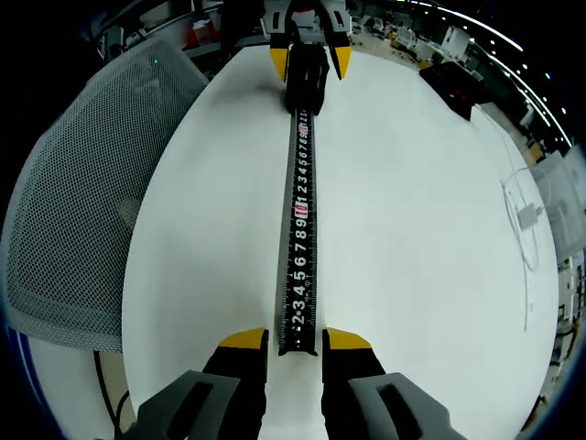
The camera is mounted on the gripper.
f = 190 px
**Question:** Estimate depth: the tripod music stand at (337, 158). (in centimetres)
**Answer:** tripod music stand not visible

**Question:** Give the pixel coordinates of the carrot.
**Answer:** not found

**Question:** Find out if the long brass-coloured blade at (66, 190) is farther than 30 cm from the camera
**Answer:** no long brass-coloured blade in this image

